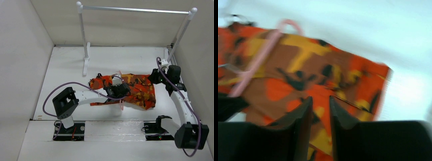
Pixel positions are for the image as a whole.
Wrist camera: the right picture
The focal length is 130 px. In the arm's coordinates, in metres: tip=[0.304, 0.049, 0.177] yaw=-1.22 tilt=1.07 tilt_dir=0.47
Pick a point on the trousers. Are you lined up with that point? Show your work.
Trousers: pixel (318, 64)
Where the gripper would land if it went straight down: (338, 102)
Offset right in the image: about -0.031 m
Offset up in the image: about 0.074 m
Image right, in the arm's axes = (cos(yaw), sin(yaw)) = (cos(-1.22), sin(-1.22)) = (0.344, -0.939)
Image up, in the arm's axes = (-sin(yaw), cos(yaw)) = (0.939, 0.344)
Move = offset right * image right + offset up * image up = -0.031 * (0.344, -0.939) + 0.074 * (0.939, 0.344) = (0.059, 0.055) m
New position = tip + move = (0.304, 0.049) + (0.059, 0.055) = (0.363, 0.104) m
Distance to move = sqrt(0.059^2 + 0.055^2) = 0.081 m
Lined up (within 0.02 m)? 0.081 >= 0.02, so no
